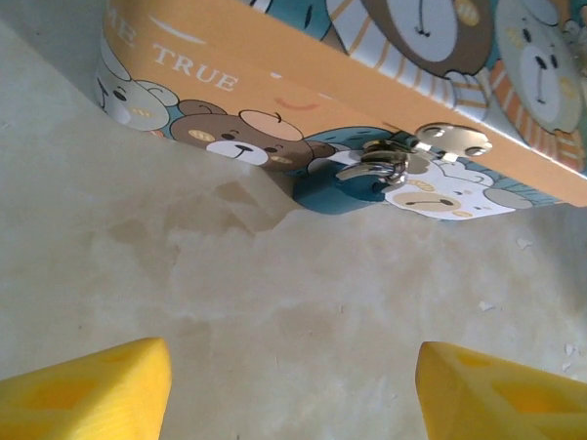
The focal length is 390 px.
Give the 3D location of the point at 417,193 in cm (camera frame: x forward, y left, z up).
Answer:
(15.2, -4.9, 1.0)

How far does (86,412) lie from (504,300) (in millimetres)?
204

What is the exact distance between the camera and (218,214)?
13.1 cm

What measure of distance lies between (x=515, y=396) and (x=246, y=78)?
8.6cm

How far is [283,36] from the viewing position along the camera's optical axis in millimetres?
70

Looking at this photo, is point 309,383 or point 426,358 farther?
point 309,383

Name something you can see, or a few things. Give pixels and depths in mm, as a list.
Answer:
- blue padlock [338, 189]: 130 mm

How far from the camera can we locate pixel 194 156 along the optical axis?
130 mm

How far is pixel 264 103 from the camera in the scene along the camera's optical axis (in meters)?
0.10

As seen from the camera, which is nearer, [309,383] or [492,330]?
[309,383]

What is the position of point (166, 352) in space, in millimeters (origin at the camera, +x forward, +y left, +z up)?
(92, 31, -32)

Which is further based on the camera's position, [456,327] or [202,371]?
[456,327]

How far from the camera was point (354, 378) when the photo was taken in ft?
0.49

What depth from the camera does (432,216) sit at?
179 millimetres

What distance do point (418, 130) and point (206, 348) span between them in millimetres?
91

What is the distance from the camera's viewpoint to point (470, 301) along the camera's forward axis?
0.622 feet

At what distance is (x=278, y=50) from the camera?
0.242 ft

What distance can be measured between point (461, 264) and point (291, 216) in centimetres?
9.8
